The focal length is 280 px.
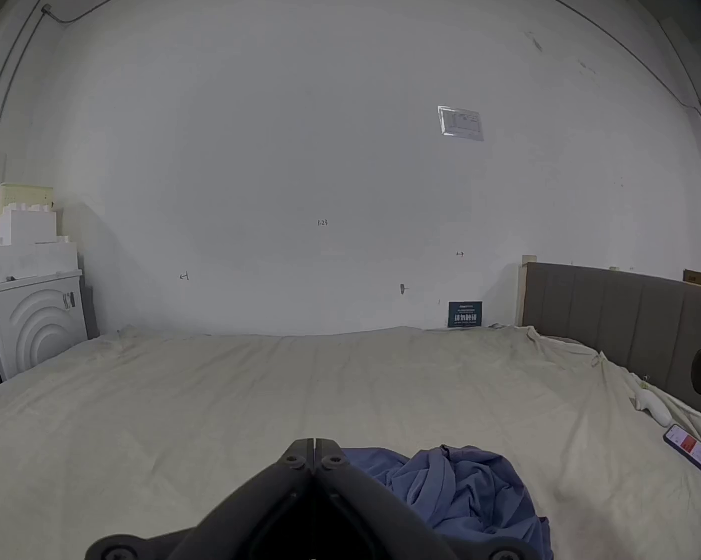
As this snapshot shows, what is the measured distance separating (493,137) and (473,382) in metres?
1.172

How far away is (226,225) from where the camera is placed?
3.723ft

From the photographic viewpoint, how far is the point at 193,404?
49.7 cm

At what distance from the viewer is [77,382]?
49.7 cm

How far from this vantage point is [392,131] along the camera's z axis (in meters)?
1.158

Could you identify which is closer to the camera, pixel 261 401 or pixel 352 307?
pixel 261 401

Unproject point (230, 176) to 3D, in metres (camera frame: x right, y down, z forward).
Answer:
(-0.504, -0.469, 1.119)

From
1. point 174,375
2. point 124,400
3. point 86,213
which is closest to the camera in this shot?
point 124,400

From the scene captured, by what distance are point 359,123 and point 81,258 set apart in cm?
158.8

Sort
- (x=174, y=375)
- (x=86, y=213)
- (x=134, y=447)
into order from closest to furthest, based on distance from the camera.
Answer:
(x=134, y=447) < (x=174, y=375) < (x=86, y=213)

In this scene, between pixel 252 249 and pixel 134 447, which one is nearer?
pixel 134 447

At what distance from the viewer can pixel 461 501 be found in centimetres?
21.2

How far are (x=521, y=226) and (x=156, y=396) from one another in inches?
61.89

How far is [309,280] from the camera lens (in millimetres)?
1179

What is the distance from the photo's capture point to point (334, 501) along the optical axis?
6.5cm

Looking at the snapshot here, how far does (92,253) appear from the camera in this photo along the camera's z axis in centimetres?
107.8

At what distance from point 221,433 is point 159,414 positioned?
16.4 cm

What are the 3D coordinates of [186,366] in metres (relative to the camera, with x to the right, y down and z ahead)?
(-0.477, 0.246, 0.703)

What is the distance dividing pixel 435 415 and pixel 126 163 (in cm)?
165.6

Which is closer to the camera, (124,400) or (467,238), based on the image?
(124,400)

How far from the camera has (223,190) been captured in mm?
1122

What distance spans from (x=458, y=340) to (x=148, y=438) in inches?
38.79

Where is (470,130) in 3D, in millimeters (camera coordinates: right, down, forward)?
(583, -721, 1182)
